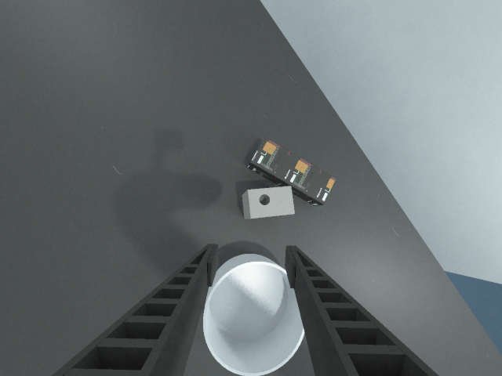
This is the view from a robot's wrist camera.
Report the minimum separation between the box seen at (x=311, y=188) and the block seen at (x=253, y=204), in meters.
around 0.011 m
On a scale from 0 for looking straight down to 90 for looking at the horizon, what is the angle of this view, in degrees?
around 12°
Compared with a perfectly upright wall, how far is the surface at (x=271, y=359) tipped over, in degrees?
around 0°
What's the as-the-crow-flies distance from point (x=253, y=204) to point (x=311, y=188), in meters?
around 0.111 m
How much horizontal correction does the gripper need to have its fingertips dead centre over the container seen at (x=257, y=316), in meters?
around 0.107 m
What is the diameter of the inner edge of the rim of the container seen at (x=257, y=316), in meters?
around 0.128 m
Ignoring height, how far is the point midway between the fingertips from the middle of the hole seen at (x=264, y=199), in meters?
around 0.065 m
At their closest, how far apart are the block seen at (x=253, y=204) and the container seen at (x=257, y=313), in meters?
around 0.056 m
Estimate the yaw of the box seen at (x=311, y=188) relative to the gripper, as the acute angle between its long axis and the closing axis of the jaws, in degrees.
around 27°
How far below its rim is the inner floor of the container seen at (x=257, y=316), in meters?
around 0.064 m
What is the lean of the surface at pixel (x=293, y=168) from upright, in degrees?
around 90°
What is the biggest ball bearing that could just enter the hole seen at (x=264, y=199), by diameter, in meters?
around 0.015 m
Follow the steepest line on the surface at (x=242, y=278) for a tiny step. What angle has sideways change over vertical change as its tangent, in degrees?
around 90°
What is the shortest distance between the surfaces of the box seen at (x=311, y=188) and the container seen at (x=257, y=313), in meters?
around 0.118 m
